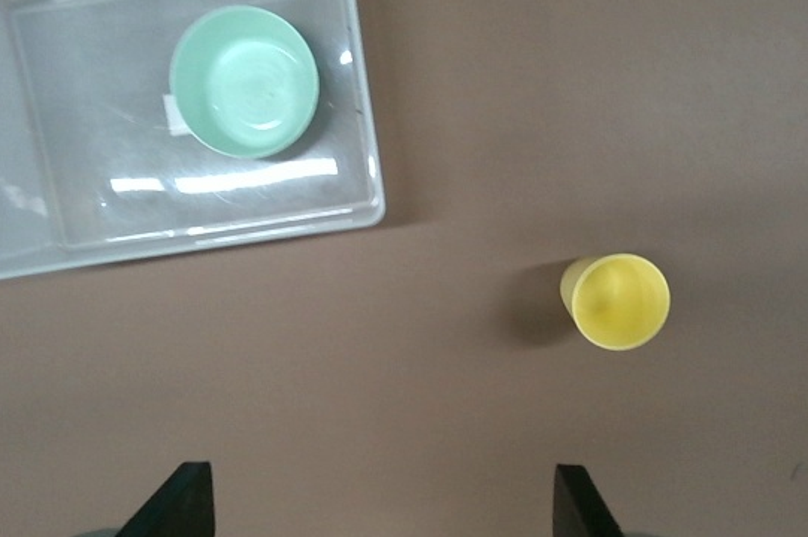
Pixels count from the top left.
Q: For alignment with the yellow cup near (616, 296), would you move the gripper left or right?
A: right
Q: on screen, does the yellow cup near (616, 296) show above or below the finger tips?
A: above
